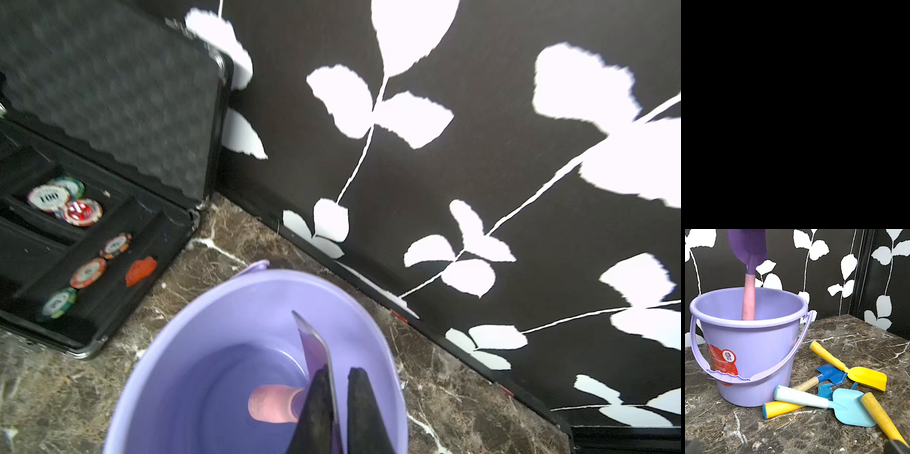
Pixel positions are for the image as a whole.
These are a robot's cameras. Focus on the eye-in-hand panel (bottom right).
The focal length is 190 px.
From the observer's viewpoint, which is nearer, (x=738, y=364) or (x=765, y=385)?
(x=738, y=364)

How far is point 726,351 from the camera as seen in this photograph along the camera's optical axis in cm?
29.8

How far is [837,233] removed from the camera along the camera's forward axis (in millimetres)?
734

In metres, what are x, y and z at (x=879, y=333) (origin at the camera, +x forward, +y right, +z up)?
(0.728, 0.310, 0.030)

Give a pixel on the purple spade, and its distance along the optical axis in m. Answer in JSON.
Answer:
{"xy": [748, 244], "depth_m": 0.307}

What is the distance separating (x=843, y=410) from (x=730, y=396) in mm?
216

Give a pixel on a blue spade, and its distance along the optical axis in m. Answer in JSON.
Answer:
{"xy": [829, 373], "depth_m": 0.464}

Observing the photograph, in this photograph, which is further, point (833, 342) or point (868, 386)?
point (833, 342)

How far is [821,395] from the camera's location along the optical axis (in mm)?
398

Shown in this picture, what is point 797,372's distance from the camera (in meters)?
0.478

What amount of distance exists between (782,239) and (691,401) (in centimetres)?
51.9

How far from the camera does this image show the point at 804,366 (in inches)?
19.81

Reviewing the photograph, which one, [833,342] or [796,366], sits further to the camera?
[833,342]

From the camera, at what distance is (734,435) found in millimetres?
311

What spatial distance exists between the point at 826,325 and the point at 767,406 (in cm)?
47.6

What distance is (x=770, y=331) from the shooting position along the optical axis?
289mm

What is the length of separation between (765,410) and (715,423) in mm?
90

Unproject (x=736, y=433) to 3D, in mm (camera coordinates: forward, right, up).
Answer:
(314, -103, -145)

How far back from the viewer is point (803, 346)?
59.3cm
